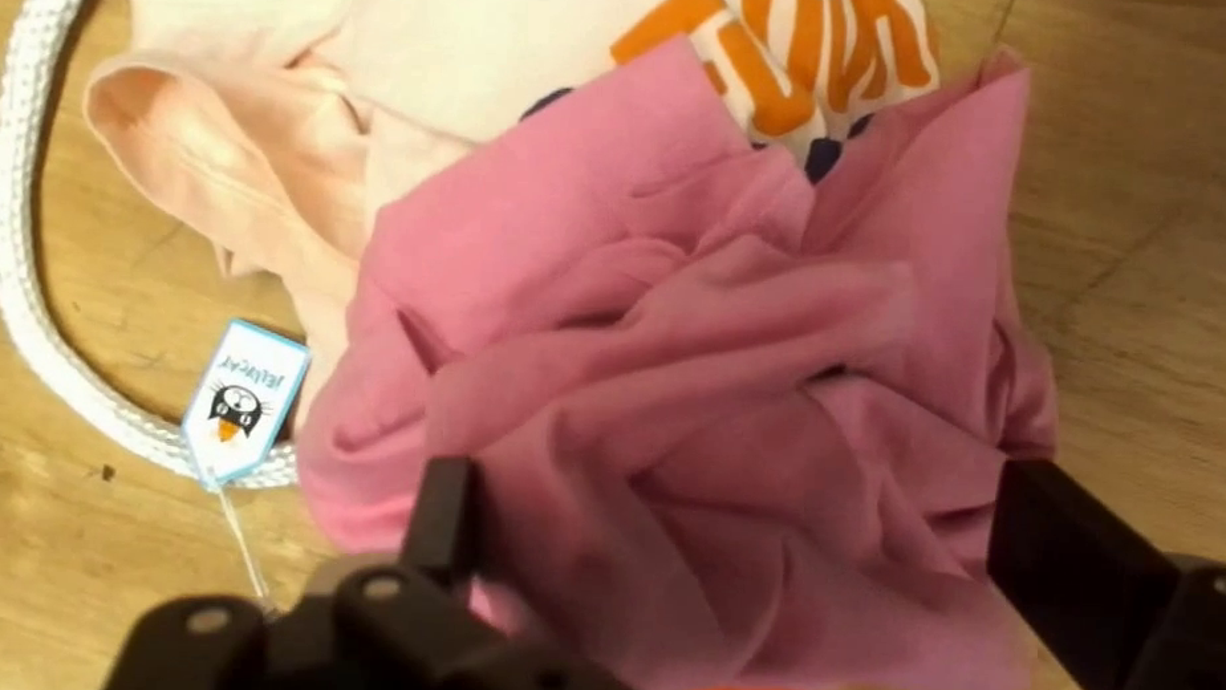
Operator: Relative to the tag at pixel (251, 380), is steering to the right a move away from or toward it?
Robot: away from
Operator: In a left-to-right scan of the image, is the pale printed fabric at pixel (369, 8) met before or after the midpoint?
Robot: before
